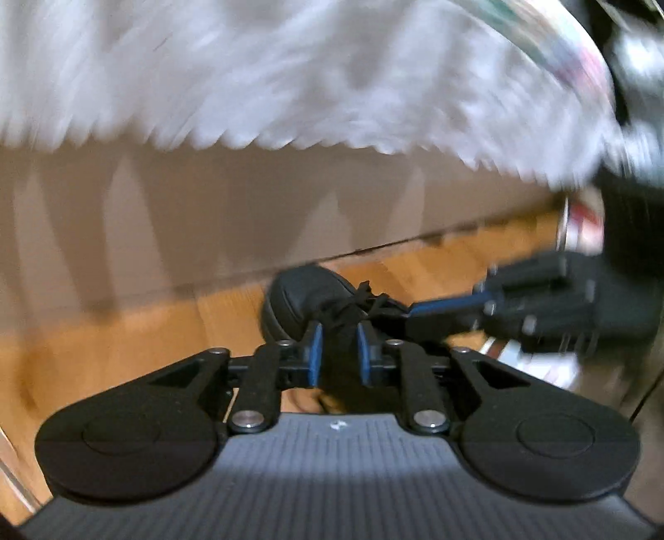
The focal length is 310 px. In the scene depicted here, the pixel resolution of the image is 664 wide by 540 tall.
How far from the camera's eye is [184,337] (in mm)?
316

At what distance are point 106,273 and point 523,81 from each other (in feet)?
2.297

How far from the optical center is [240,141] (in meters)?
0.286

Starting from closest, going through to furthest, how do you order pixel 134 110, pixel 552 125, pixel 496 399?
pixel 496 399
pixel 134 110
pixel 552 125

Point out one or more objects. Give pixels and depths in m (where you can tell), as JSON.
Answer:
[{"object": "wooden floor", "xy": [124, 332], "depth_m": 0.298}, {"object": "black shoe", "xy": [299, 299], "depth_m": 0.290}, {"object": "black laces", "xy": [353, 307]}]

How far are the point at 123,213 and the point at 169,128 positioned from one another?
123 millimetres

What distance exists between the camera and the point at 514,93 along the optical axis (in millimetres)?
413

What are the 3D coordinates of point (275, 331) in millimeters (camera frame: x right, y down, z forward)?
(-61, 77, 306)

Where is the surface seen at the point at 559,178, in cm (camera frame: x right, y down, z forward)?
(58.5, -20.4, 63.5)

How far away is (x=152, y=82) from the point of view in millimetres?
206

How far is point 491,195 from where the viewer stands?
0.637 metres

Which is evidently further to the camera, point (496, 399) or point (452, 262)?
point (452, 262)

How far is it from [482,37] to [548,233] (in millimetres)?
582

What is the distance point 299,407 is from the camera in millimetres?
277

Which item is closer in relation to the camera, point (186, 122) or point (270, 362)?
point (270, 362)

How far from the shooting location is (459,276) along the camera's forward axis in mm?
486

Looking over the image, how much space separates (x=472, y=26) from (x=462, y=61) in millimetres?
58

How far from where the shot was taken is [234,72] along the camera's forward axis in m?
0.242
